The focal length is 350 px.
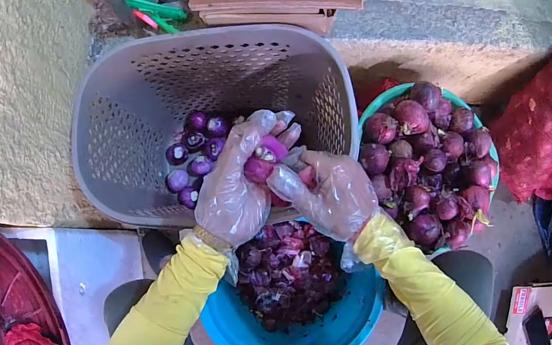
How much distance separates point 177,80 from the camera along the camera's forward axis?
68.2 centimetres

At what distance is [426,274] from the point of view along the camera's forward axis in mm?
355

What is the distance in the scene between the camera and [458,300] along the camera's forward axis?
335mm

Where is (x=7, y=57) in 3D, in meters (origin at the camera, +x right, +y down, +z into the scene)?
(-0.377, -0.155, 0.362)

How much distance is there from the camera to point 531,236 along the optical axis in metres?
0.842

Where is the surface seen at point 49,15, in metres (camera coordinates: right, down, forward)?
(-0.377, -0.257, 0.445)

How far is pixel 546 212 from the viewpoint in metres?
0.854

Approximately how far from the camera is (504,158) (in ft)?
2.456

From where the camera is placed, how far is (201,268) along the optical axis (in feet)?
1.202

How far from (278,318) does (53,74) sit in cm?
73.0

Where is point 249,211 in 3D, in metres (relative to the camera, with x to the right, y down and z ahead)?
(-0.029, 0.043, 0.385)

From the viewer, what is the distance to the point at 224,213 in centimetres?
36.3

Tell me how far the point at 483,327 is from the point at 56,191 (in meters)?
0.657

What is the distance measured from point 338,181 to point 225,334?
1.650ft

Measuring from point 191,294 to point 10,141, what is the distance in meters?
0.334

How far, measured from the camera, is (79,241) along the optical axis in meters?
0.569

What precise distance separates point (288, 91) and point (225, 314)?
52.4cm
